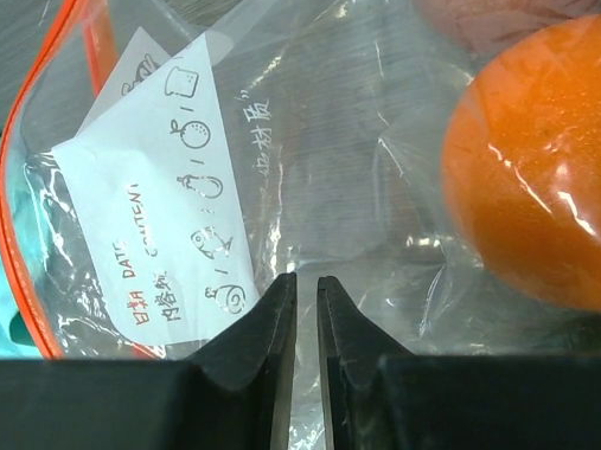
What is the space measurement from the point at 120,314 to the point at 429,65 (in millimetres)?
152

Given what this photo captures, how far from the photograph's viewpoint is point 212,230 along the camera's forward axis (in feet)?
0.508

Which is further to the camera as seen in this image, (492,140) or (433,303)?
(433,303)

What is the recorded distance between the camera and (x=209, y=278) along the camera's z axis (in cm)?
15.5

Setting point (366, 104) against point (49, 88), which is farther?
point (366, 104)

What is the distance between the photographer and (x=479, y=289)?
177mm

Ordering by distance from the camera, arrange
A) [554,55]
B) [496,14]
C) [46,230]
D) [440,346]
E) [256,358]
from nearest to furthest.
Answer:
1. [256,358]
2. [554,55]
3. [496,14]
4. [46,230]
5. [440,346]

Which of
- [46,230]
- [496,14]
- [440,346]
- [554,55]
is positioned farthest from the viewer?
[440,346]

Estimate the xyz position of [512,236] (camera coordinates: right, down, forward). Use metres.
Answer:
(0.051, 0.003, 0.110)

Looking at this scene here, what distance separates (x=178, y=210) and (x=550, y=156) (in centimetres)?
10.8

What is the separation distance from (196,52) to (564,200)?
0.119m

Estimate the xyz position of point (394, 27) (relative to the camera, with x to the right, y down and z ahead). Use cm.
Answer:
(4.0, -8.5, 19.8)

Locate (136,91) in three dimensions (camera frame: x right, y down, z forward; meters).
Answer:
(-0.053, -0.044, 0.153)

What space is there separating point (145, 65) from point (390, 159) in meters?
0.106

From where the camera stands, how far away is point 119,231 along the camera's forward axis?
0.499ft

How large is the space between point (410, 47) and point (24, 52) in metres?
0.356

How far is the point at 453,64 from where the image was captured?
0.602 feet

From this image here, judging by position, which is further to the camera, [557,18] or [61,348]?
[61,348]

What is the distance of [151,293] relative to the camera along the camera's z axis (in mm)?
155

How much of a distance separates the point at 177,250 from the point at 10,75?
369 millimetres

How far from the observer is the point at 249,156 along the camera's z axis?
15.6 centimetres

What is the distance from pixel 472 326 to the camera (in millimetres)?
181

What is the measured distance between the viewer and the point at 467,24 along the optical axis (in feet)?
0.453
